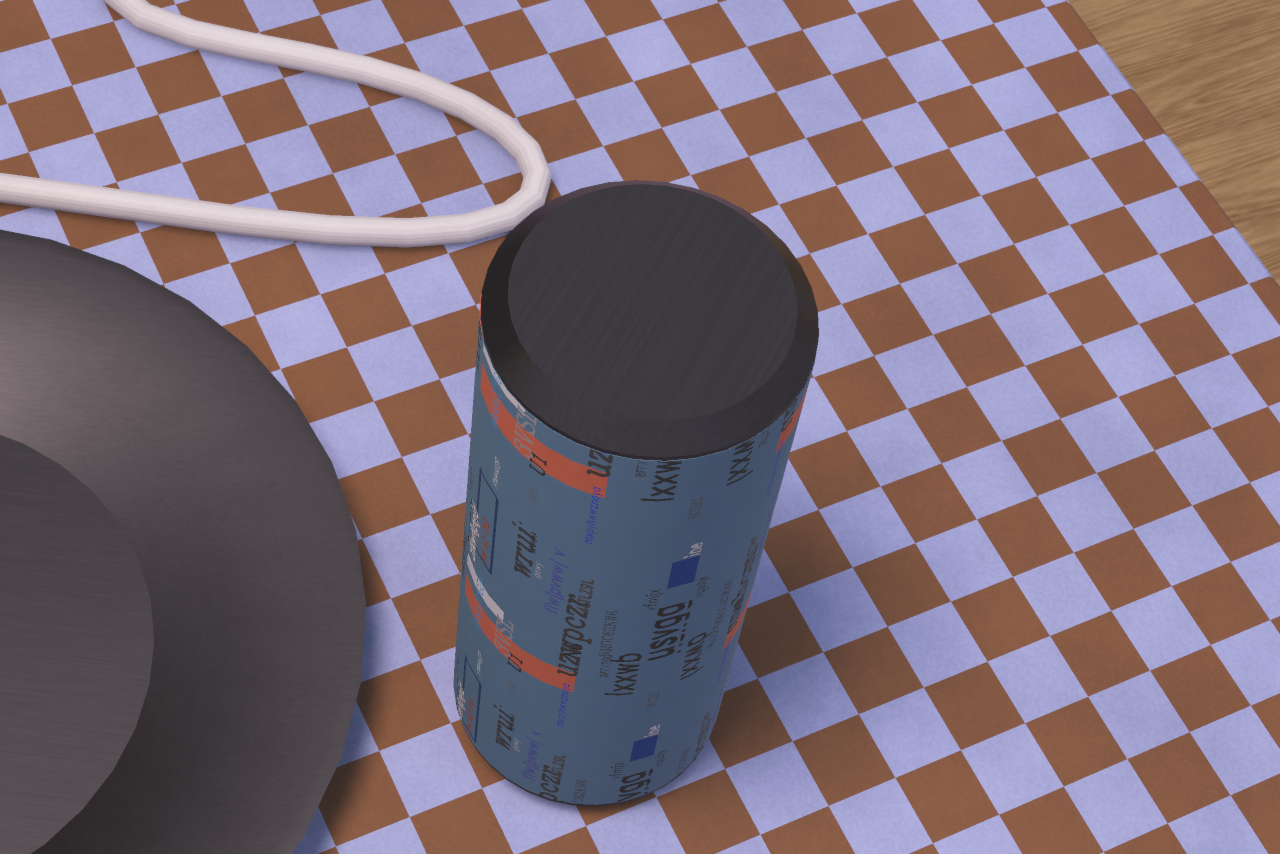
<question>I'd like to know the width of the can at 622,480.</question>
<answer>0.052 m.</answer>
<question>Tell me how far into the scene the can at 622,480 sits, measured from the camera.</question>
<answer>0.371 m.</answer>
